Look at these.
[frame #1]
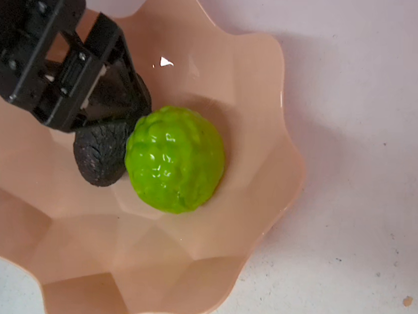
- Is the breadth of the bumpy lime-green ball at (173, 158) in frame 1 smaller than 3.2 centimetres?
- no
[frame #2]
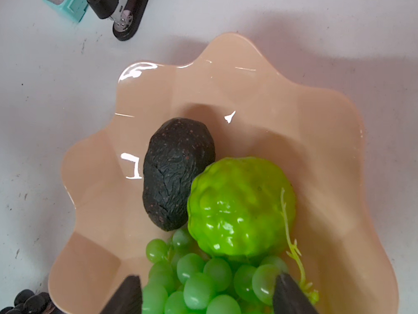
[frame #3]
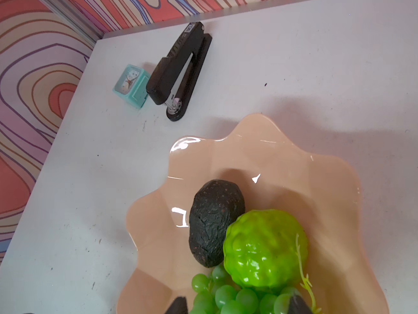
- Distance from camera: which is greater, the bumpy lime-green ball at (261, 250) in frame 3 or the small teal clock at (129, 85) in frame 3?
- The small teal clock sits farther back.
